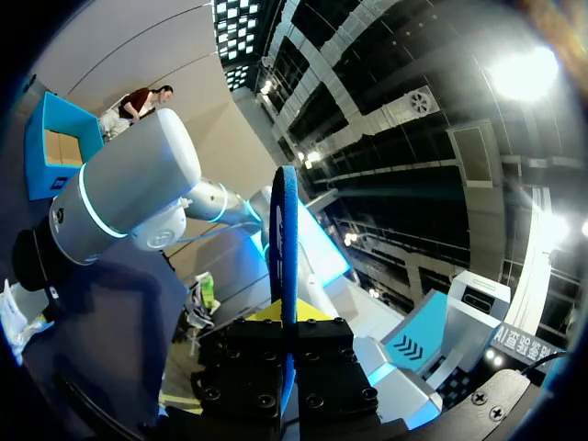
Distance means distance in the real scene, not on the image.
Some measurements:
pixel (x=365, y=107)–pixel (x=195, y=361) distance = 5.7 metres.
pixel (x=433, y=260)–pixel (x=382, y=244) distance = 2.0 metres.
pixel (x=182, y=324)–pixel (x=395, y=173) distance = 5.5 metres.
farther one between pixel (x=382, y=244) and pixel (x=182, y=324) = Pixel (x=382, y=244).
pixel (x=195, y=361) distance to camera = 1.4 metres.
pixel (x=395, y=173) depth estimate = 4.6 metres.
